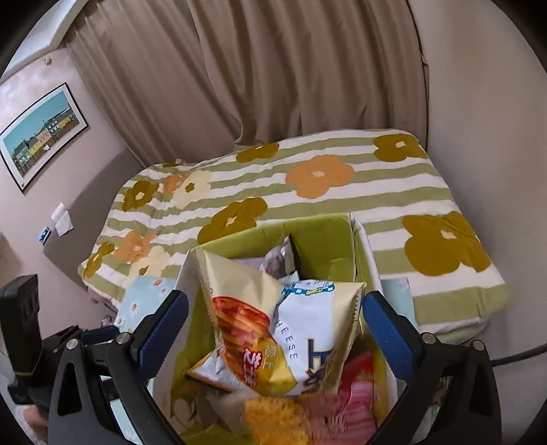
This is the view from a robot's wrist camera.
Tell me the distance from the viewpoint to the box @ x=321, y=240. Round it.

0.28m

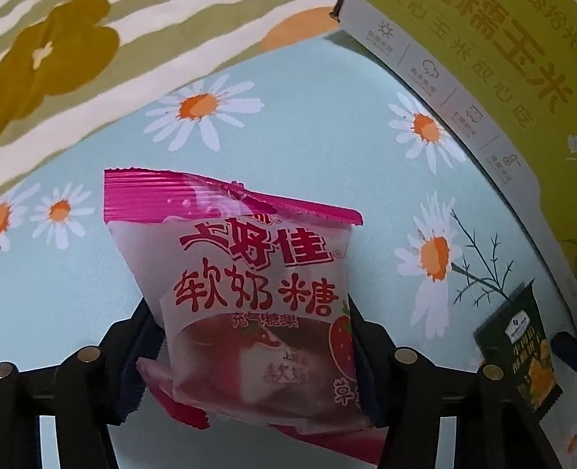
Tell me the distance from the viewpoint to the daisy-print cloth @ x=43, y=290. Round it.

0.11m

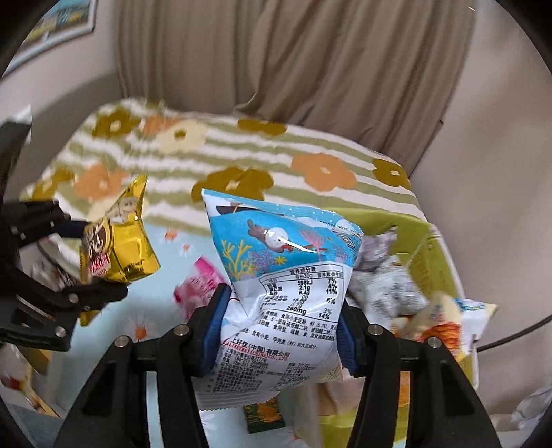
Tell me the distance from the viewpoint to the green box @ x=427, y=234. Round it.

0.31m

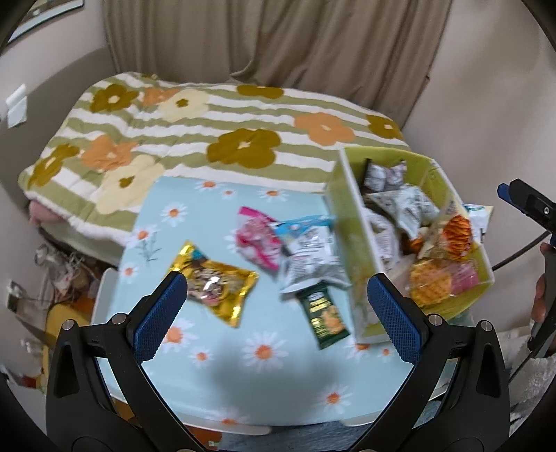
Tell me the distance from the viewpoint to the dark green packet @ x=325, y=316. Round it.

0.29m

